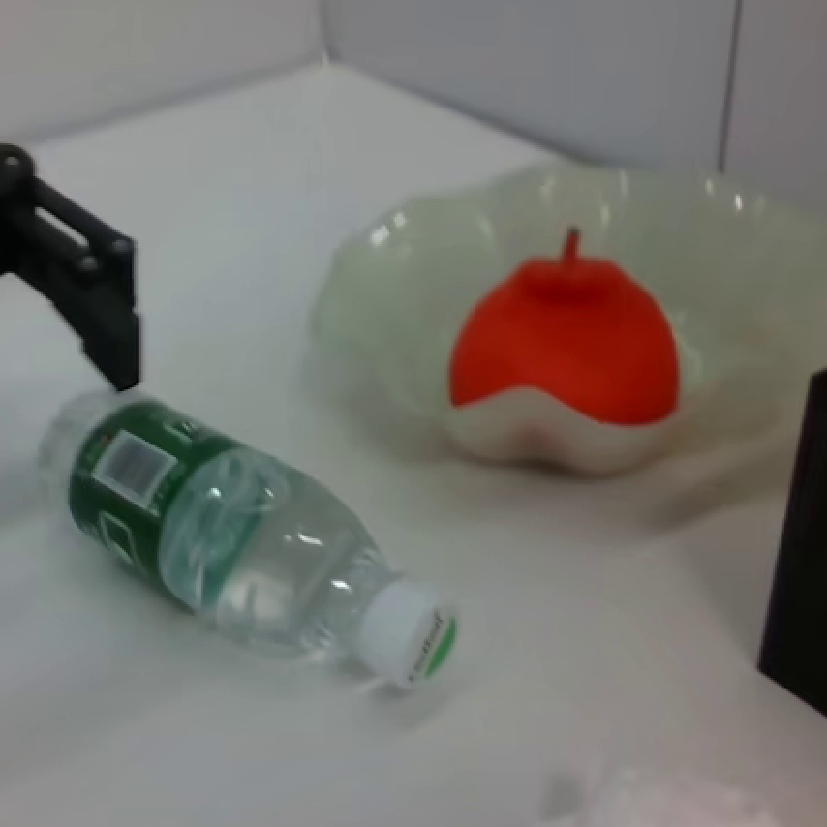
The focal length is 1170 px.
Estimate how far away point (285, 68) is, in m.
0.93
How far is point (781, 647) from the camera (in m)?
0.36
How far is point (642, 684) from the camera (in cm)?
37.8
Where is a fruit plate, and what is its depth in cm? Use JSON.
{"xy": [746, 275], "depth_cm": 51.8}
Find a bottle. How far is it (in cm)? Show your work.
Position in the image: (225, 527)
Edge pixels: (198, 613), (297, 472)
Size in the image = √((297 - 198)² + (613 - 472)²) = 172 px
Real size ≈ 5.9 cm
Distance from the camera = focal length · real size / size in the image = 1170 · 5.9 / 172 = 40.1 cm
